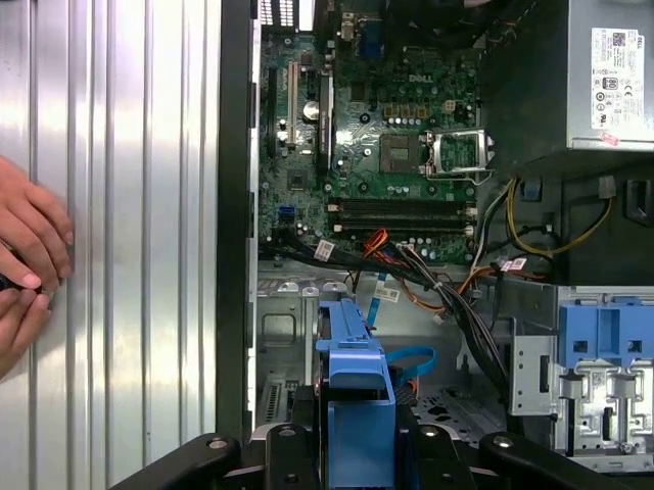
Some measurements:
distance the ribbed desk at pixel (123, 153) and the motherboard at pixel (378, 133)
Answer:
roughly 11.0 in
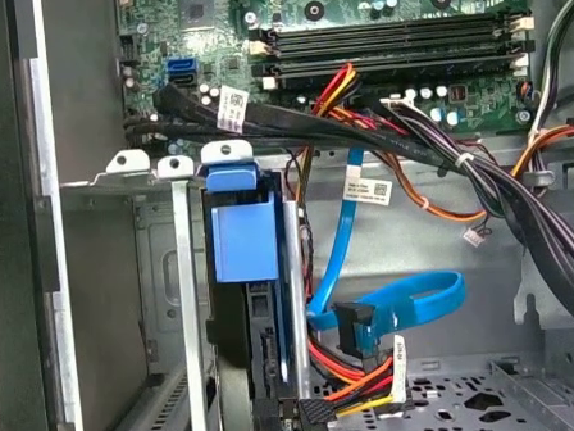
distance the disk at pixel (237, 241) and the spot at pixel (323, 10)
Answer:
roughly 7.6 in
